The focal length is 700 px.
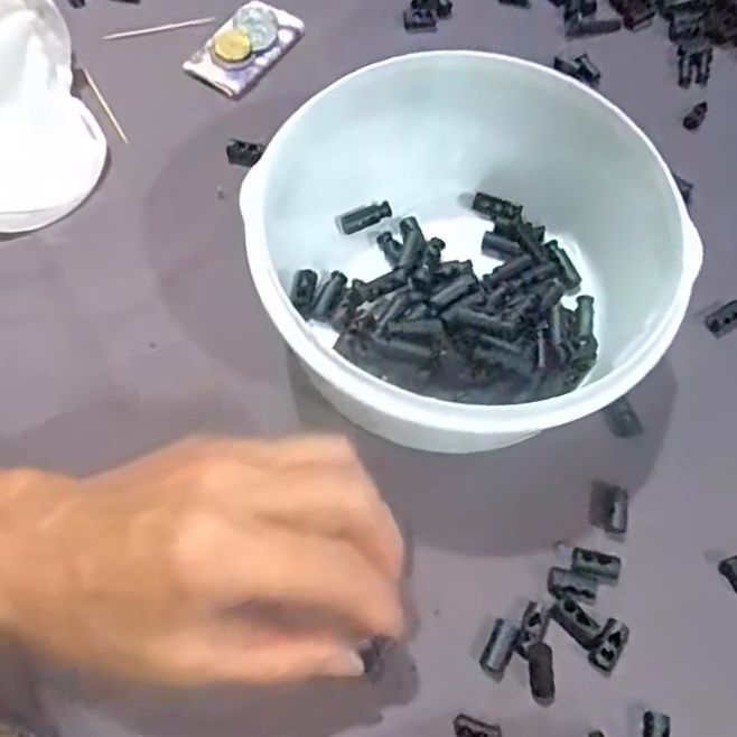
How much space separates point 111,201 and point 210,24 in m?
0.123

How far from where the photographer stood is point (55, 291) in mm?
323

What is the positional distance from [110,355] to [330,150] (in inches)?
5.35

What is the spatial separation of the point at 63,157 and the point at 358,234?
150 millimetres

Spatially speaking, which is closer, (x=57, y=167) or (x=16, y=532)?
(x=16, y=532)

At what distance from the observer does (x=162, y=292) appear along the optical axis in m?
0.329

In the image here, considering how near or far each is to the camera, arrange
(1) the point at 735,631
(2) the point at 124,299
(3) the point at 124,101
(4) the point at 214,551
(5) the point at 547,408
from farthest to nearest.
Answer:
(3) the point at 124,101 > (2) the point at 124,299 > (1) the point at 735,631 > (5) the point at 547,408 > (4) the point at 214,551

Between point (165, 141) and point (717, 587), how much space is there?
32.8cm

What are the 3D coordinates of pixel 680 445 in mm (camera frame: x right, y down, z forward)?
(137, 34, 306)

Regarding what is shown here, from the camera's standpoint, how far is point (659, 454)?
0.304m

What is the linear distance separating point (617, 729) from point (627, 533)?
7.4cm

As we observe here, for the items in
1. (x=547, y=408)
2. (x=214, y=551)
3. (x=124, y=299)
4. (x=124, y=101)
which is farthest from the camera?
(x=124, y=101)

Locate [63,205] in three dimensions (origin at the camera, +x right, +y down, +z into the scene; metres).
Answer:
(-0.147, -0.078, 0.335)

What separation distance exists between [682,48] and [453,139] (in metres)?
0.172

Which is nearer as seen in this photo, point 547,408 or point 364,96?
point 547,408

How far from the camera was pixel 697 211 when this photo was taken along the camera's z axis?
346mm

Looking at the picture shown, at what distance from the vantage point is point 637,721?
10.18 inches

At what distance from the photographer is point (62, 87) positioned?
353 millimetres

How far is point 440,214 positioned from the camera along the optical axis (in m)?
0.352

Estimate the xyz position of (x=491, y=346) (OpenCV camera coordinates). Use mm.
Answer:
(51, -9, 288)

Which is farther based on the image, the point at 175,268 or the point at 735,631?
the point at 175,268

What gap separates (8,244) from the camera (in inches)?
13.02

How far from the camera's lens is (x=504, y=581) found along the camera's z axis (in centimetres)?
27.9
